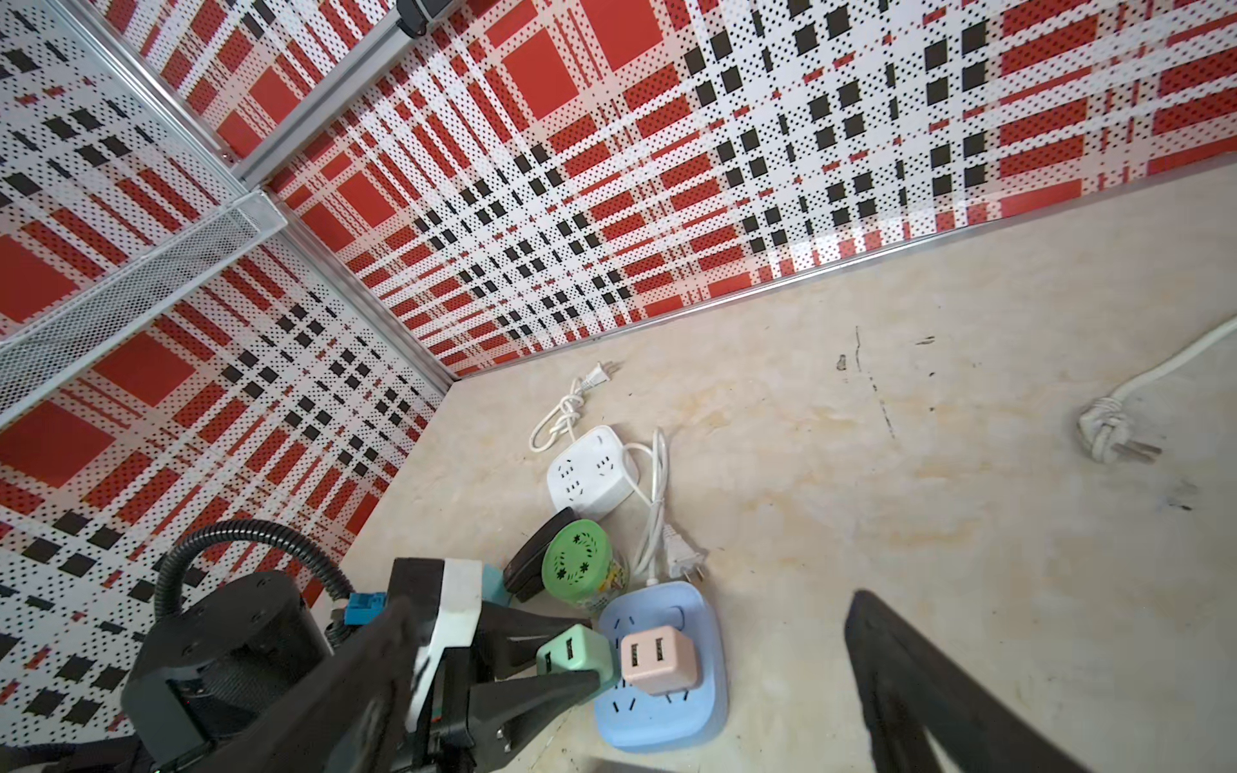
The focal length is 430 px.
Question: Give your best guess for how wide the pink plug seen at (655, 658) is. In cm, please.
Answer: 5.1

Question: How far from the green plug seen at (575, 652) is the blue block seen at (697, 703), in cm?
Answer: 9.0

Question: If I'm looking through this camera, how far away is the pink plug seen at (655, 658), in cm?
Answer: 27.6

